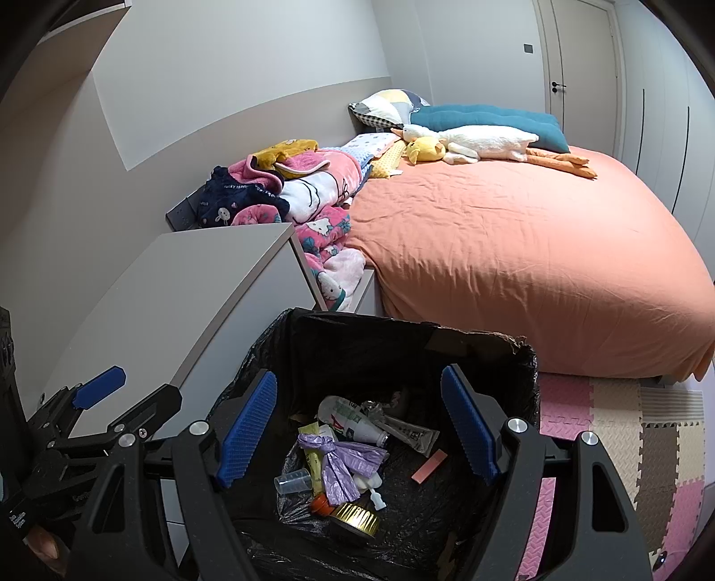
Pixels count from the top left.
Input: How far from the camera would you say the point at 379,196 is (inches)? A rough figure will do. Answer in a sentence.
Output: From the lens, the point at 379,196 is about 41 inches away.
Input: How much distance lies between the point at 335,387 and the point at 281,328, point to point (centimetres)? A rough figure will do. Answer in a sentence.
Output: The actual distance between the point at 335,387 and the point at 281,328 is close to 16 centimetres.
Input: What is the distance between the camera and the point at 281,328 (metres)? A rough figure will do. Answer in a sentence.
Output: The point at 281,328 lies at roughly 0.41 metres from the camera.
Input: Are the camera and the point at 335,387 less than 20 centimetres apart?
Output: nope
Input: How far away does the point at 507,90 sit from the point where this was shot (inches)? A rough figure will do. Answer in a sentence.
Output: Along the camera's viewing axis, the point at 507,90 is 69 inches out.
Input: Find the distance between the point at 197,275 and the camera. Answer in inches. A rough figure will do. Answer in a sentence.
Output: Relative to the camera, the point at 197,275 sits at a depth of 15 inches.
